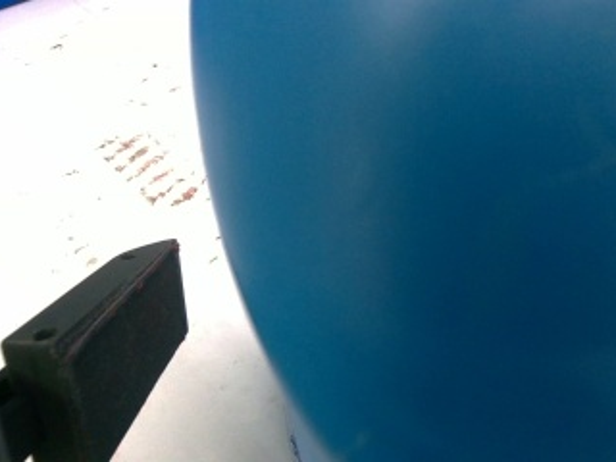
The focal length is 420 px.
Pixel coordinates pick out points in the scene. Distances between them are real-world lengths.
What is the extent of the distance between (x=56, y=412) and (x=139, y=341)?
0.056ft

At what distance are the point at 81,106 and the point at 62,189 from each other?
70mm

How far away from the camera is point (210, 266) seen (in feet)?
0.665

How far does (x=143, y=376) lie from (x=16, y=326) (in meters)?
0.145

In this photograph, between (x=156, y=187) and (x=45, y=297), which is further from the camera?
(x=156, y=187)

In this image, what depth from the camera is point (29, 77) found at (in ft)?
0.954

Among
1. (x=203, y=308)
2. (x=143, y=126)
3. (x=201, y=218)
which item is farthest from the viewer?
(x=143, y=126)

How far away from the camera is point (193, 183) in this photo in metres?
0.233

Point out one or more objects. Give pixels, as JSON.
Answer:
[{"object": "bottle", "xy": [493, 231]}]

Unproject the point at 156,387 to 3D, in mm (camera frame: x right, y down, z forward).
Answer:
(-60, 62, 170)

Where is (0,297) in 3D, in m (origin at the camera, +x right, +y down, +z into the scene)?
(-0.137, 0.030, 0.196)

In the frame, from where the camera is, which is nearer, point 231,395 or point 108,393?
point 108,393

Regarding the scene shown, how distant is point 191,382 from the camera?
0.171m

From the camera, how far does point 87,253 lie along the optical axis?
20.9cm

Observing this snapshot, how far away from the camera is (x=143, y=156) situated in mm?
246

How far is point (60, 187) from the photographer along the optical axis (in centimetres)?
23.4

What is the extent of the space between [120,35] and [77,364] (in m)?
0.325

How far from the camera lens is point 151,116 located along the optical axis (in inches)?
10.52
